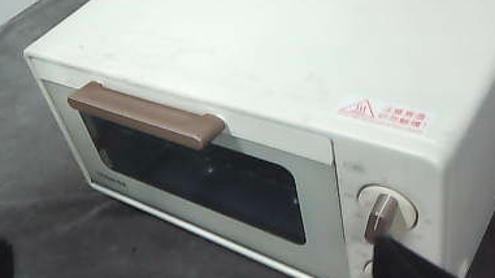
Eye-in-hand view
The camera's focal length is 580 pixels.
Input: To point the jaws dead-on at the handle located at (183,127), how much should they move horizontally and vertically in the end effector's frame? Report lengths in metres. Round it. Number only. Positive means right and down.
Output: (-0.01, 0.08)
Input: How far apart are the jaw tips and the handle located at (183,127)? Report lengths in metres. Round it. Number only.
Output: 0.27
